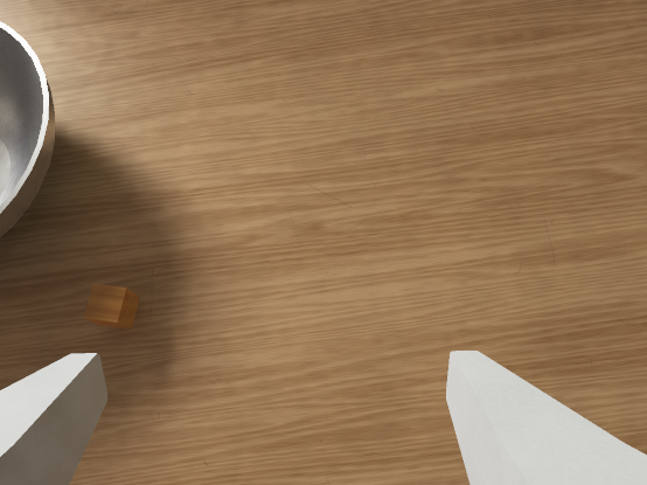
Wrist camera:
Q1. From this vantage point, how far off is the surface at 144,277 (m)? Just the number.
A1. 0.294

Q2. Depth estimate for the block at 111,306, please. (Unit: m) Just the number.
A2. 0.270

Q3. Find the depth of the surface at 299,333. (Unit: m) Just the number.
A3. 0.279

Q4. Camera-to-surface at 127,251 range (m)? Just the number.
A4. 0.300

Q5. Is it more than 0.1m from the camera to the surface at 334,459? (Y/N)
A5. Y

